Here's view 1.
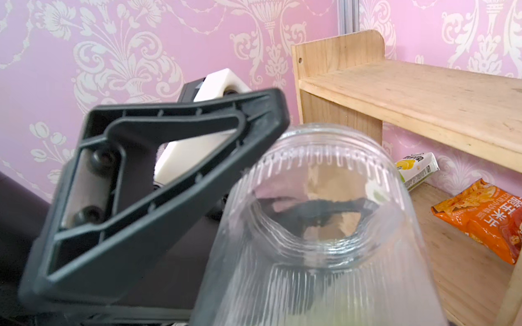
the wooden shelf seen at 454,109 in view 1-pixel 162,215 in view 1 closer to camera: pixel 162,215 in view 1
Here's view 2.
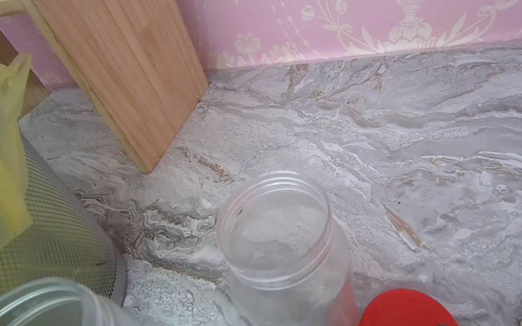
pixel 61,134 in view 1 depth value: 53.6 centimeters
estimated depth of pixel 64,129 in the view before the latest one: 53.6 centimeters
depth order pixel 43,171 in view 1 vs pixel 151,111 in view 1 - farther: pixel 43,171 in view 1
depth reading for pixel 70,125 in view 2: 58.5 centimeters
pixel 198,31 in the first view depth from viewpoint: 56.4 centimeters
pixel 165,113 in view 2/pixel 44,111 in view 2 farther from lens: pixel 44,111 in view 2
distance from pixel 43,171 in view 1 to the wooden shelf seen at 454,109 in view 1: 62.2 centimeters
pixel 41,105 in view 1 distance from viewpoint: 51.4 centimeters
